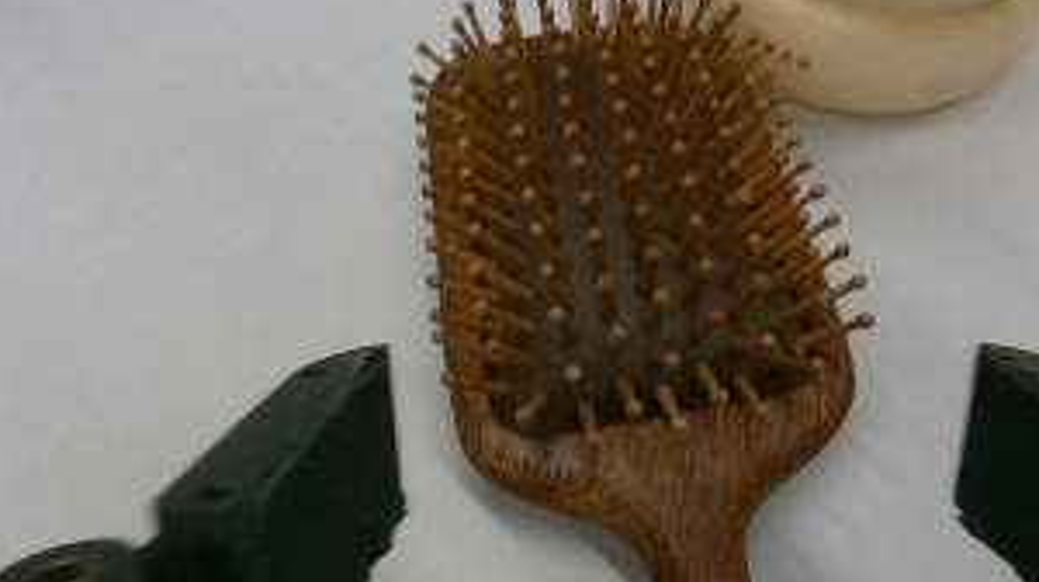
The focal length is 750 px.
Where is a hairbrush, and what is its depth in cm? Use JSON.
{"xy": [645, 323], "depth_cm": 15.0}
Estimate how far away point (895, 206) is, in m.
0.19
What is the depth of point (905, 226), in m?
0.19
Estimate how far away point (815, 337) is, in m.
0.15
